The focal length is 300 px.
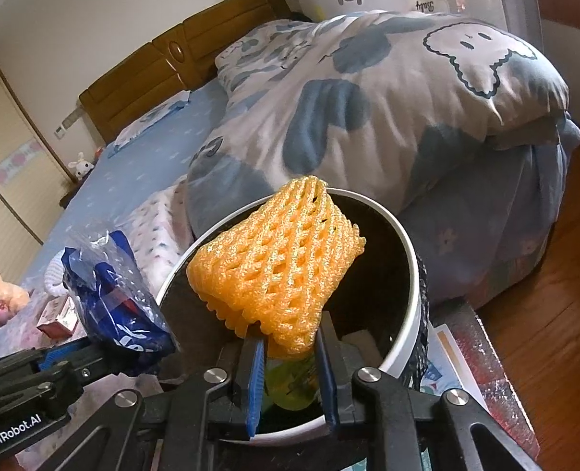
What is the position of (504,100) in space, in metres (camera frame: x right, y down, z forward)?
(0.251, -0.160, 0.252)

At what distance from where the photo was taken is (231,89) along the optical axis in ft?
3.114

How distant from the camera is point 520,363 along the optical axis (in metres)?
0.514

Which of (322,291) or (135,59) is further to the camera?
(135,59)

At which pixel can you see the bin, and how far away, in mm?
(290, 389), 233 mm

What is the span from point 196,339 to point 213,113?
1.102 m

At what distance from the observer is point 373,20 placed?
52.9 centimetres

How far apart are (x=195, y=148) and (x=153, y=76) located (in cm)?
155.7

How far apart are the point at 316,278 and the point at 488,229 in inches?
16.95

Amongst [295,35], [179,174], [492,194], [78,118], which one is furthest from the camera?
[78,118]

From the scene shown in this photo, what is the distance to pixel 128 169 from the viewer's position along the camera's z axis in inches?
44.19

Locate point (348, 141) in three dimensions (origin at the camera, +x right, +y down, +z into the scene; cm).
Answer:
(6.2, -10.1, 30.2)

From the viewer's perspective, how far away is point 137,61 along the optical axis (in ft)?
5.775

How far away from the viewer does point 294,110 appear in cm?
36.2

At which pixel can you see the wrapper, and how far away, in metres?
(117, 293), 0.144 metres

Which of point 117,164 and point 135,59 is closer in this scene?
point 117,164

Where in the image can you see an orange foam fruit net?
(280, 264)

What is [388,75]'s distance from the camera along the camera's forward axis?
0.299 meters

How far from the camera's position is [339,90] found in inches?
12.98

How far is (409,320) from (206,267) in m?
0.099
